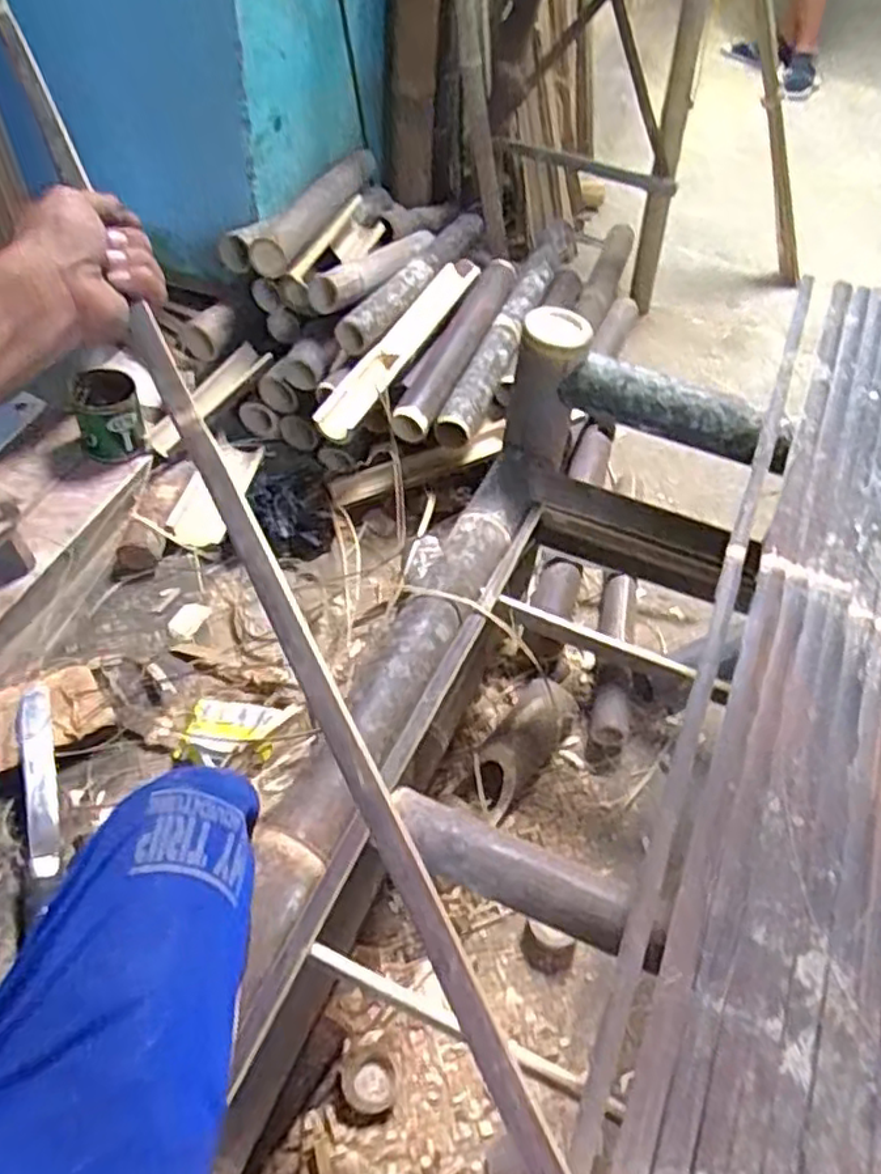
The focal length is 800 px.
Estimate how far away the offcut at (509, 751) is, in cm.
107.3
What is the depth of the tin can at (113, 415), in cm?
128.4
